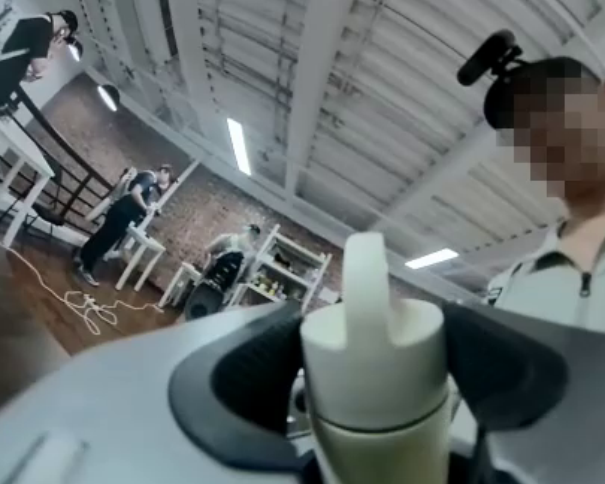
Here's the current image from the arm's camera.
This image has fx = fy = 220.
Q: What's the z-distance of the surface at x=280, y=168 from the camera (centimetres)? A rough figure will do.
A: 394cm
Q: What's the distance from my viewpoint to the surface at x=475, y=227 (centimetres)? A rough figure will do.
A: 262cm
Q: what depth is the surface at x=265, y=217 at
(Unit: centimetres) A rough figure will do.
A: 433cm
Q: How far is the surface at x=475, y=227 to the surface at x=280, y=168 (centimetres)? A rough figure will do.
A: 338cm
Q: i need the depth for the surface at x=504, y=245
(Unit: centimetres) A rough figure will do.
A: 249cm
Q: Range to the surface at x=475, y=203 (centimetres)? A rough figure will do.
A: 222cm
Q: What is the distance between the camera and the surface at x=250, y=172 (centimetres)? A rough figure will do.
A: 339cm
